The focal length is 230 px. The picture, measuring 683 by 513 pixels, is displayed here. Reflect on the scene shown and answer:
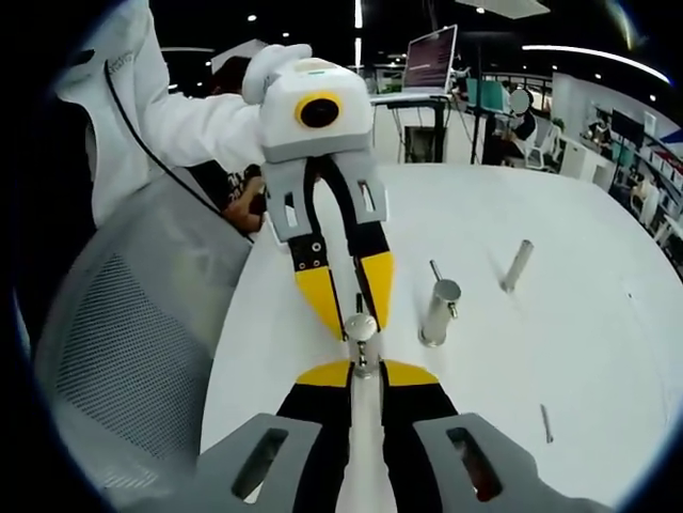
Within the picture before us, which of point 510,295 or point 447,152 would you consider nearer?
point 510,295

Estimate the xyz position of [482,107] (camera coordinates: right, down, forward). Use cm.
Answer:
(95.6, -115.5, 120.2)

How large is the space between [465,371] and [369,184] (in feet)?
0.548

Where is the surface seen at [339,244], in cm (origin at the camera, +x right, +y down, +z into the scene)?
(-2.1, -2.2, 29.4)

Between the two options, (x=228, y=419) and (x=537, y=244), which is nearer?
(x=228, y=419)

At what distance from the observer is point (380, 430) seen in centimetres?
13.0

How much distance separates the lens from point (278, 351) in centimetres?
18.6

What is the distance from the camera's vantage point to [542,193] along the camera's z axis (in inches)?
15.22

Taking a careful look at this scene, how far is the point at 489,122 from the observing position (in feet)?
5.189

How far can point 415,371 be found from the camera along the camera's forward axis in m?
0.091

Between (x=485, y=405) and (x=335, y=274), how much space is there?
20.3 centimetres

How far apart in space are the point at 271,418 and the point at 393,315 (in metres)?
0.164

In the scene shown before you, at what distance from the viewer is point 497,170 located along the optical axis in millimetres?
485

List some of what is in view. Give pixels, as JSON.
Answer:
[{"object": "lit screen", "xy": [432, 60]}, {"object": "mesh chair", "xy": [116, 353]}]

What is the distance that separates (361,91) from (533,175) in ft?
2.130

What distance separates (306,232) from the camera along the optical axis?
13.7cm

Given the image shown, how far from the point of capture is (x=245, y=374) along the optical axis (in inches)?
6.61

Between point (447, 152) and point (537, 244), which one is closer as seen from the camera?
point (537, 244)
